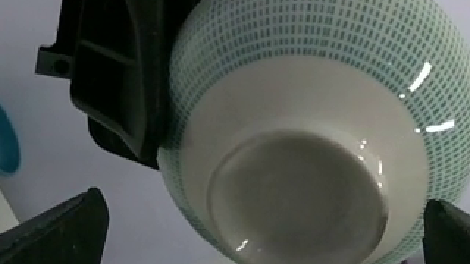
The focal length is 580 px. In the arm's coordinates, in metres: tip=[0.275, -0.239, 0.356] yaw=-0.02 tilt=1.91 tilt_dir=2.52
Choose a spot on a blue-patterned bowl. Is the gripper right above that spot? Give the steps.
Blue-patterned bowl: at (325, 88)
Spot straight below the gripper: (262, 208)
Error right in the picture: about -0.022 m (as if seen from straight overhead; perspective puts the point's pixel right of the landing spot)
Error up in the picture: about -0.005 m (as if seen from straight overhead; perspective puts the point's pixel above the landing spot)
Picture right, in the arm's axes = (cos(yaw), sin(yaw)) = (cos(-0.02), sin(-0.02)) = (1.000, -0.020)
Picture up, in the arm's axes = (-sin(yaw), cos(yaw)) = (0.020, 1.000)
Move = error right * picture right + error up * picture up = -0.022 * (1.000, -0.020) + (-0.005) * (0.020, 1.000) = (-0.022, -0.005) m
Goal = tip + move = (0.275, -0.239) + (-0.022, -0.005) = (0.253, -0.244) m
Length of the move = sqrt((-0.022)^2 + (-0.005)^2) = 0.023 m
Lined up (within 0.02 m)? 0.023 >= 0.02, so no
